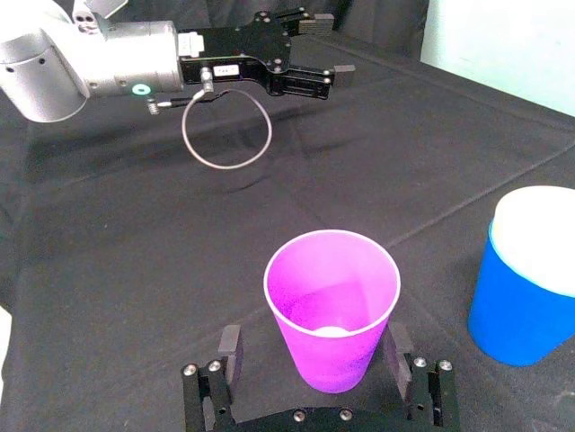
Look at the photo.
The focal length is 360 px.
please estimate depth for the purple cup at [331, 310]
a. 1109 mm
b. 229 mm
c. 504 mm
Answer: b
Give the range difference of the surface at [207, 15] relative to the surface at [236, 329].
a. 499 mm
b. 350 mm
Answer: a
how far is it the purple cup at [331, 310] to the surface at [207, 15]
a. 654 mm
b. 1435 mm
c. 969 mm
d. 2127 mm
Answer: a
